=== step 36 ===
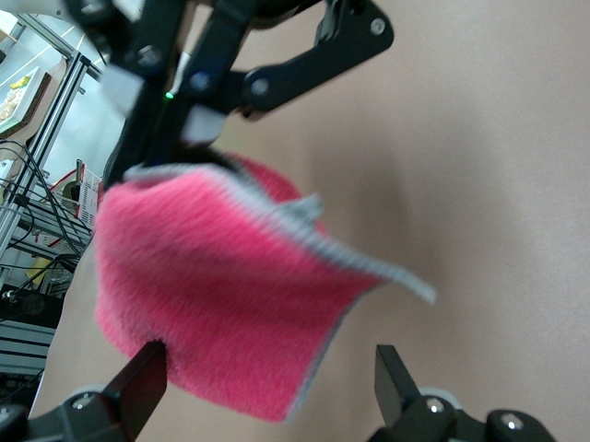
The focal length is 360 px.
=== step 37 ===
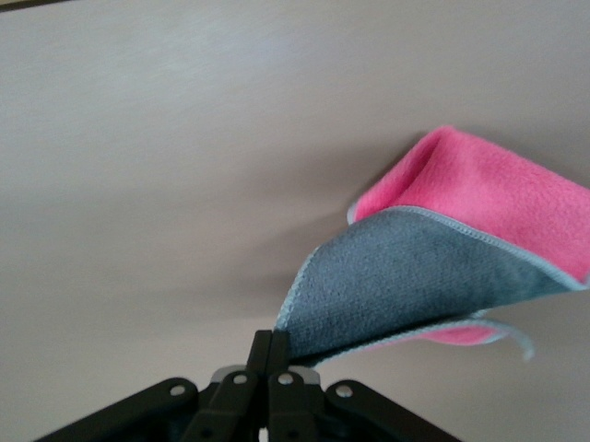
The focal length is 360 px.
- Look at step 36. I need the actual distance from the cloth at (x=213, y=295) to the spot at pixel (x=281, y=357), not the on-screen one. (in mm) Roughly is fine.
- roughly 40 mm
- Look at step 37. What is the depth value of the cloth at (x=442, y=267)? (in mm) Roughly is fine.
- roughly 175 mm
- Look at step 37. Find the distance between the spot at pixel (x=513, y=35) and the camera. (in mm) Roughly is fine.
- roughly 192 mm
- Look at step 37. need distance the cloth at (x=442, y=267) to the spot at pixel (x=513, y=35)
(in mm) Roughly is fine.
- roughly 133 mm
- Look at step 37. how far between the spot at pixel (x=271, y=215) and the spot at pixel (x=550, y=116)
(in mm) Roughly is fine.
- roughly 174 mm
